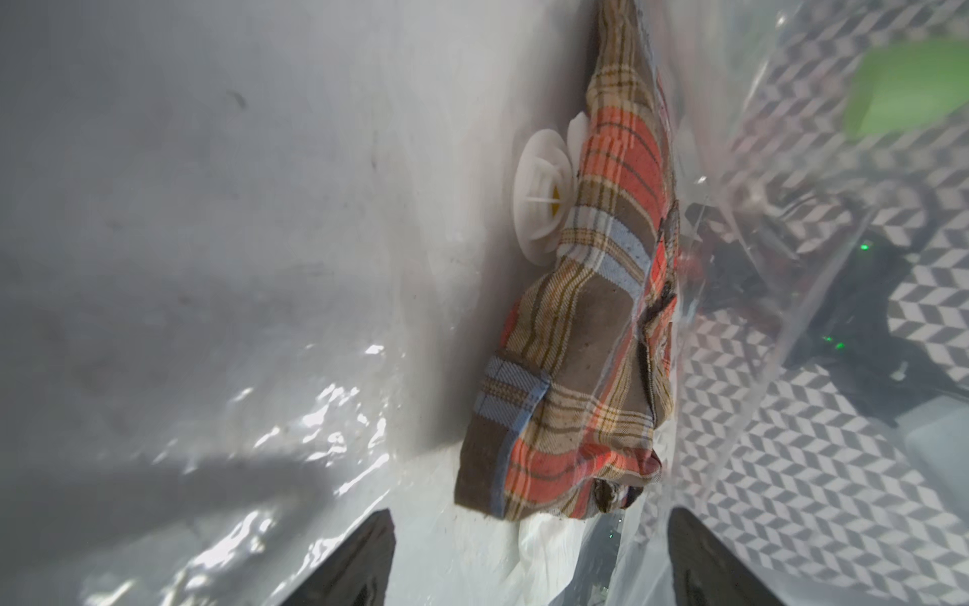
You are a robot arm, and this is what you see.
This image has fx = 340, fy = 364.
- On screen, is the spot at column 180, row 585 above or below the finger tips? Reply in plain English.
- The spot at column 180, row 585 appears below the finger tips in the frame.
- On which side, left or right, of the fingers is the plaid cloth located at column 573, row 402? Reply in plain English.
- From the hand's current position, the plaid cloth located at column 573, row 402 is to the right.
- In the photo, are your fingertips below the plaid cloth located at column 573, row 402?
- Yes.
